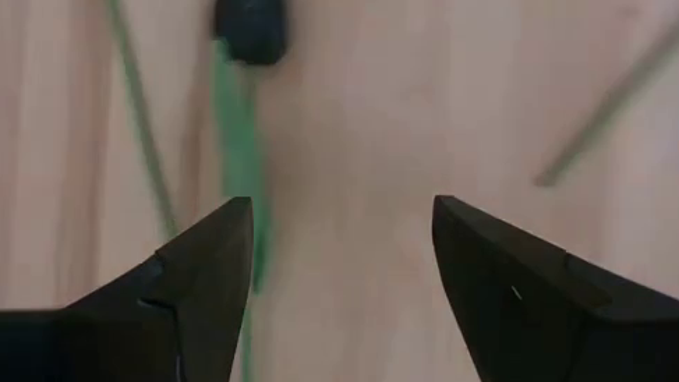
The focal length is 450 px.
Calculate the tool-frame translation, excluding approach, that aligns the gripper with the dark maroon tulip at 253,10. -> 2.9 cm to the left and 4.1 cm up
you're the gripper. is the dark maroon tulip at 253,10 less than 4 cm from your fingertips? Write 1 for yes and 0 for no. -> 0
